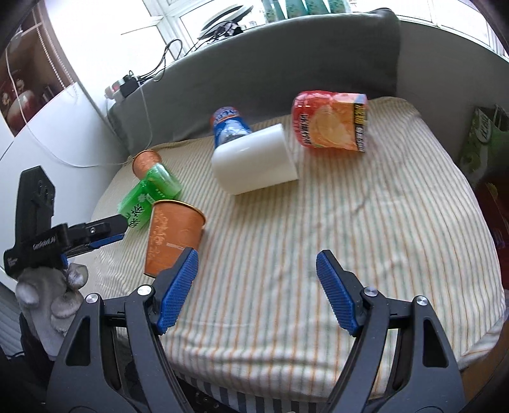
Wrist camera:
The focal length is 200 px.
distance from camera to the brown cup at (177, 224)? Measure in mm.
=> 202 mm
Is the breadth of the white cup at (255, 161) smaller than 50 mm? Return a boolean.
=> false
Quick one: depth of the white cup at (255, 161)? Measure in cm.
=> 22.0 cm
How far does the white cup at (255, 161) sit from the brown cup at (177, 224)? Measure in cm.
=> 11.2 cm
